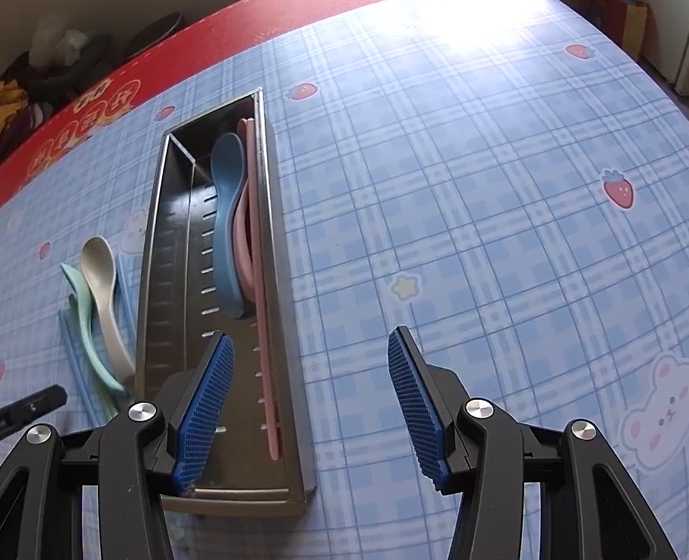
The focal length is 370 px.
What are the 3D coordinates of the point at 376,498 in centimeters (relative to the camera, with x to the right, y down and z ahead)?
(1.9, 11.2, 16.3)

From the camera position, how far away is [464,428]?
7.8 cm

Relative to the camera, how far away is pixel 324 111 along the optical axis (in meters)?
0.279

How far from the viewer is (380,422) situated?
0.179m

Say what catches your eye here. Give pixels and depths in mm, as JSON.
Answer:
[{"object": "blue spoon", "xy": [226, 220], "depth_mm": 232}]

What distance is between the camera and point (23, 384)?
0.258 meters

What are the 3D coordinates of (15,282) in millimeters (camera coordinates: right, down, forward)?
(-415, 13, 328)

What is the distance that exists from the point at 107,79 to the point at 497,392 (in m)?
0.724

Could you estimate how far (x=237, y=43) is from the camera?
0.380 m

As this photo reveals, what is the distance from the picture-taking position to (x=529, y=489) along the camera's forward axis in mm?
145

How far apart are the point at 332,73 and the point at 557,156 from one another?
0.685ft

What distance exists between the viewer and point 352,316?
206 millimetres

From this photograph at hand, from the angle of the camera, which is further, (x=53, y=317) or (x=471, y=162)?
(x=53, y=317)

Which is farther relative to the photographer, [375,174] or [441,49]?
[441,49]

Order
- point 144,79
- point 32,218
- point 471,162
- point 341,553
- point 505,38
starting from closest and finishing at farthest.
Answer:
point 341,553
point 471,162
point 505,38
point 32,218
point 144,79

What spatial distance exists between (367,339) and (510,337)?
0.078m

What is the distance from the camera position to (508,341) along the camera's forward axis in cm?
17.7

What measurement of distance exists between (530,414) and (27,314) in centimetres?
46.6
